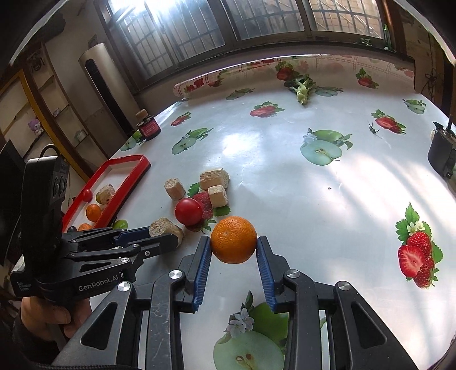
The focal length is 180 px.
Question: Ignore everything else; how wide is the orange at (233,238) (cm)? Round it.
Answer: 3cm, roughly.

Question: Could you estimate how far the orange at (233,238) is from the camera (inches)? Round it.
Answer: Roughly 4in.

